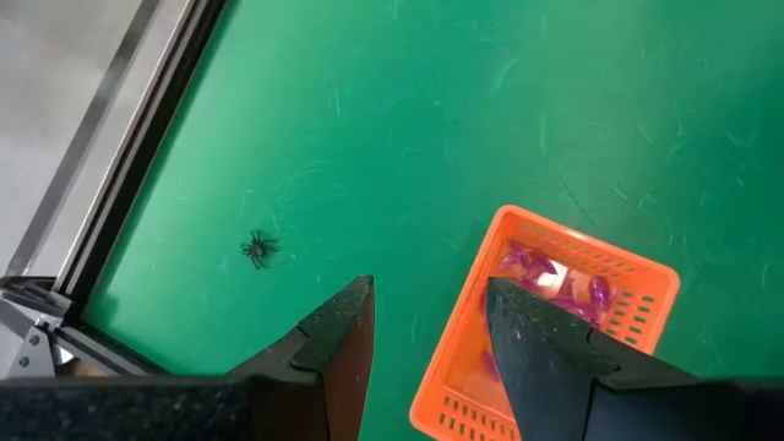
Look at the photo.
Should the robot shift its gripper right or left to close the space between the gripper and the black plastic spider at <262, 246>?
Answer:
Left
Answer up or down. In the frame, which way is the orange tray at <461, 410> from the black plastic spider at <262, 246>?
Answer:
Down
Pretend the robot grabs the black plastic spider at <262, 246> and brings it to the orange tray at <461, 410>. Does the gripper carry it left or right in the frame?
Answer:
Right
